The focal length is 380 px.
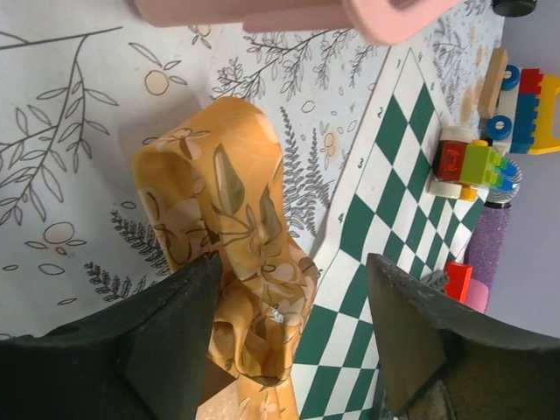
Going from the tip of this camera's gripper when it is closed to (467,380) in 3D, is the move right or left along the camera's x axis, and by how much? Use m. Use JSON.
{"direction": "right", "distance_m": 0.025}

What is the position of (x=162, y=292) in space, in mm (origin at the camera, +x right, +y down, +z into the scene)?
(-31, 22, 101)

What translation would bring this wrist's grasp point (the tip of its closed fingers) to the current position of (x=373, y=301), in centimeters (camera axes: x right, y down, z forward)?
(2.8, 1.2, -1.8)

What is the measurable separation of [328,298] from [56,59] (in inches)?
7.55

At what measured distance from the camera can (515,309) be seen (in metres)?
0.57

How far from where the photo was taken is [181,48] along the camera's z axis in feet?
0.43

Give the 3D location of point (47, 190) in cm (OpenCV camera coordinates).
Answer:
(-6.6, -0.6, 10.9)

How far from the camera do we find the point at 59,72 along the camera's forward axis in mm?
105

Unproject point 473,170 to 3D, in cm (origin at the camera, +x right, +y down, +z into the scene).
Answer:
(16.3, -3.3, 30.8)

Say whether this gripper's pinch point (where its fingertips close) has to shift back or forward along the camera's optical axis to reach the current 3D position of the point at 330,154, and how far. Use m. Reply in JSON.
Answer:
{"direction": "forward", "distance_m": 0.063}

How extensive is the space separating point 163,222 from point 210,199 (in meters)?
0.03

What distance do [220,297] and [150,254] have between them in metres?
0.03

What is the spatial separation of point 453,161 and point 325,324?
18.0 centimetres

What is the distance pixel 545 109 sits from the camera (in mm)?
433

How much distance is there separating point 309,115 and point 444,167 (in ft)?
0.59

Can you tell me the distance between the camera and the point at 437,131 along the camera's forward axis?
1.086ft

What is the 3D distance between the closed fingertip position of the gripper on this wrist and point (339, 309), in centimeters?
12.2

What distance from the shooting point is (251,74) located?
15.6 cm

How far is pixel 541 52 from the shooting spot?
43.7cm

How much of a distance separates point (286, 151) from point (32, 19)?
109 millimetres

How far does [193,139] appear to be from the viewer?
10.9 cm

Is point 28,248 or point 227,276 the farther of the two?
point 227,276

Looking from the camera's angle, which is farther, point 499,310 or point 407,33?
point 499,310

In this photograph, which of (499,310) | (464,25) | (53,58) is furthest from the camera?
(499,310)

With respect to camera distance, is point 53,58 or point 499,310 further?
point 499,310

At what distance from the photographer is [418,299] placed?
9.3 centimetres

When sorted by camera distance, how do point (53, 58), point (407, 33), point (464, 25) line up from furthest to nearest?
1. point (464, 25)
2. point (53, 58)
3. point (407, 33)
